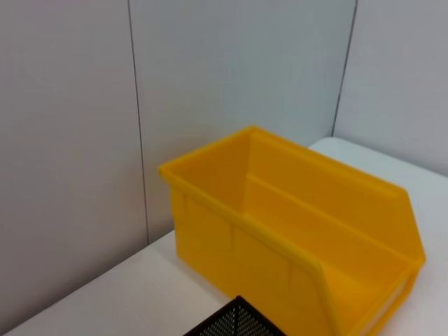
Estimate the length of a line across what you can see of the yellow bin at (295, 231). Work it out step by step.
Physical size: about 24.1 cm
Edges: (172, 189), (410, 289)
Size in the image = sqrt((410 - 172)^2 + (289 - 189)^2) = 258 px
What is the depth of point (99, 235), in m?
0.448
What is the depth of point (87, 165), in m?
0.402
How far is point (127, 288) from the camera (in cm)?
43.3
